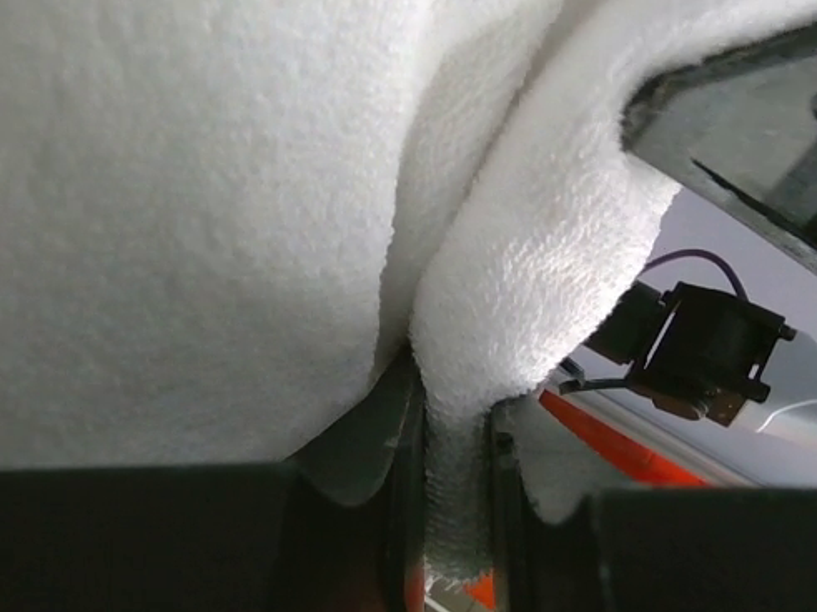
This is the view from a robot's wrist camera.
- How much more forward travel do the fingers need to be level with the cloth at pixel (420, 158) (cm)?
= 0.8
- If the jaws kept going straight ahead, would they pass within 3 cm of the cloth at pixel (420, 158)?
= no
